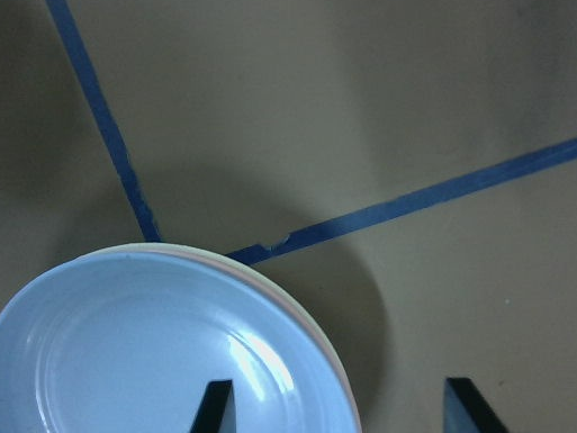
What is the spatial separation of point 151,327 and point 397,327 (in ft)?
0.434

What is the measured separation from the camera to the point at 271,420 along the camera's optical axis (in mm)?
290

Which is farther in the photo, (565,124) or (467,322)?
(467,322)

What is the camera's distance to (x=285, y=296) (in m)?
0.254

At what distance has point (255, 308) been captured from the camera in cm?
26.4

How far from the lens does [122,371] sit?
11.58 inches

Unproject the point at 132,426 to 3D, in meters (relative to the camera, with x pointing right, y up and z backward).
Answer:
(-0.090, -0.121, -0.301)

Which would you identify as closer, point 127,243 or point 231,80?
point 231,80

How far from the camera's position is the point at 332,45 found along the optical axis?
252mm

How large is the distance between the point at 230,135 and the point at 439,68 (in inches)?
4.23

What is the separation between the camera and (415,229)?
0.266 meters

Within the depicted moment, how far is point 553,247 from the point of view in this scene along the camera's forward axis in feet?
0.851

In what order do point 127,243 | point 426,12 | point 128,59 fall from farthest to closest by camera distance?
1. point 127,243
2. point 128,59
3. point 426,12

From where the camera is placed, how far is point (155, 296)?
0.274 meters

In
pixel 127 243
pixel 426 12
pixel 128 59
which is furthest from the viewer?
pixel 127 243

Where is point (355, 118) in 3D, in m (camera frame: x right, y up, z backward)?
(0.033, 0.048, -0.258)

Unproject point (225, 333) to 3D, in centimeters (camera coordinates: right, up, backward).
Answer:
(-3.4, -6.3, -28.2)

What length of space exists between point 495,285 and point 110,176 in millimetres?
209

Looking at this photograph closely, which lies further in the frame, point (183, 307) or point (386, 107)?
point (183, 307)

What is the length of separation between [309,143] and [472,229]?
3.67 inches

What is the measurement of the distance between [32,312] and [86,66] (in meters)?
0.127

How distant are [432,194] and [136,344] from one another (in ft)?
0.582

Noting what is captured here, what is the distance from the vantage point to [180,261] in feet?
0.792
